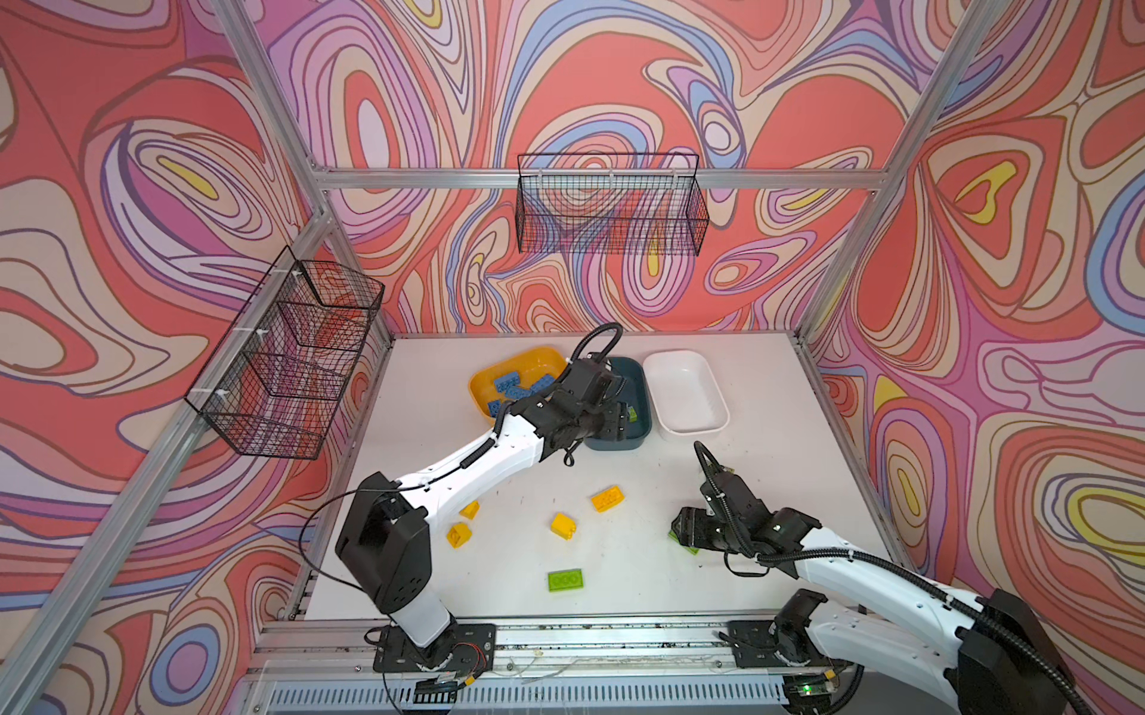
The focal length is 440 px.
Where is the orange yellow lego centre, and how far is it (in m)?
(603, 501), 0.916 m
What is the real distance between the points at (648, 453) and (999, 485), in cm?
59.4
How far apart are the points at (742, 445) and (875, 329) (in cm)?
39.3
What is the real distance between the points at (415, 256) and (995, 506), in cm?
125.1
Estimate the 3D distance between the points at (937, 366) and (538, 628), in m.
0.874
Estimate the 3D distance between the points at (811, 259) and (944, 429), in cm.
51.4
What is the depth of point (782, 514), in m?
0.629
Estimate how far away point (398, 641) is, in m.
0.744
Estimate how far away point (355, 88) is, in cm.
81.6
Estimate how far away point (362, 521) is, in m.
0.453
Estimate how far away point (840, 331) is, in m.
1.130
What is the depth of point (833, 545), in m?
0.556
